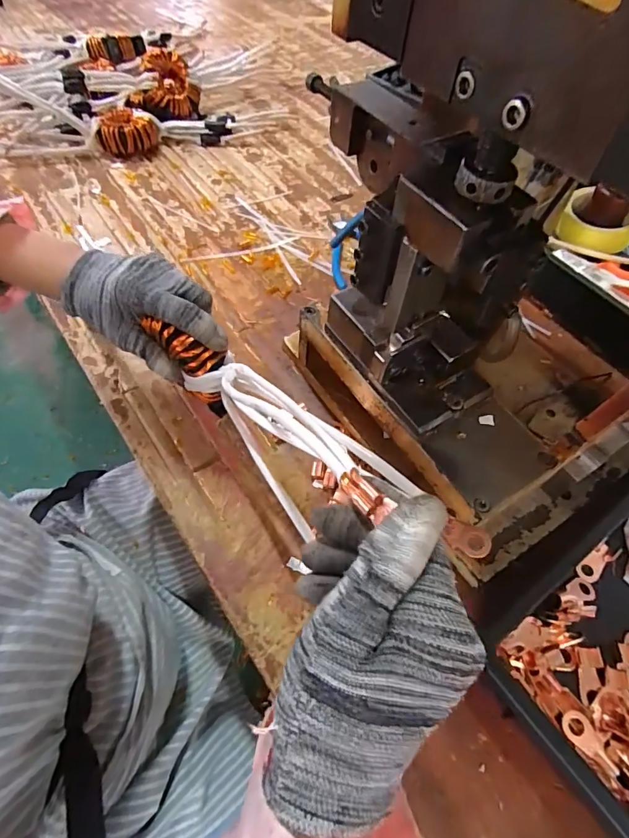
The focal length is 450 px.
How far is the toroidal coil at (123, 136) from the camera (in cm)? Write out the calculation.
Endpoints: (94, 133), (160, 133)
Actual size: about 10.2 cm
Size in the image = 160 - 94 = 66 px
Distance = focal length * actual size / size in the image = 450 * 10.2 / 66 = 69.5 cm
